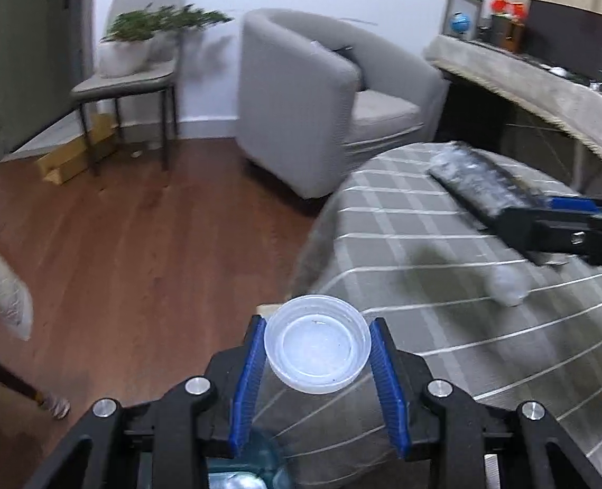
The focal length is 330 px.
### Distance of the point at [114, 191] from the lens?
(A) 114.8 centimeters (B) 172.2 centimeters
(A) 114.8 centimeters

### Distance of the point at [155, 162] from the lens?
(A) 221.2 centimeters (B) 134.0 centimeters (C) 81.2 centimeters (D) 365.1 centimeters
(B) 134.0 centimeters

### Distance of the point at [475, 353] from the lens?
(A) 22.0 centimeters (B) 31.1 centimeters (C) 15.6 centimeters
(C) 15.6 centimeters

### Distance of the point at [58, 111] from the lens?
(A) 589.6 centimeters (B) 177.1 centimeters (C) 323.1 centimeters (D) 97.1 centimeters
(B) 177.1 centimeters

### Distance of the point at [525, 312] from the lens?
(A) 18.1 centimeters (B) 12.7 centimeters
(A) 18.1 centimeters

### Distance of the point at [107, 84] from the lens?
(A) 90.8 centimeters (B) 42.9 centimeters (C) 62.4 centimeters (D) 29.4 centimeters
(A) 90.8 centimeters

